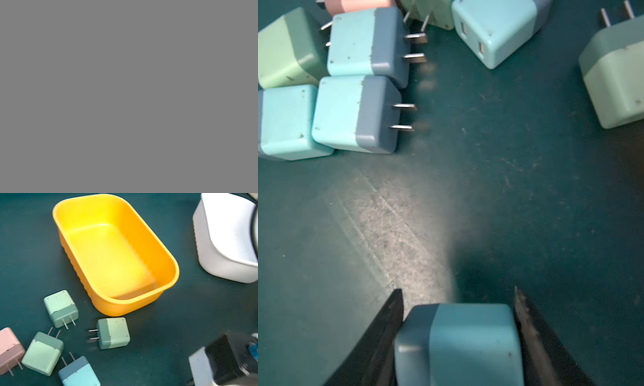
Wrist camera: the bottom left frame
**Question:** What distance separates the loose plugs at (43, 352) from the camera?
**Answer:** ~0.242 m

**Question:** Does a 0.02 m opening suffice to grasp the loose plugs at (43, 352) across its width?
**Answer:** no

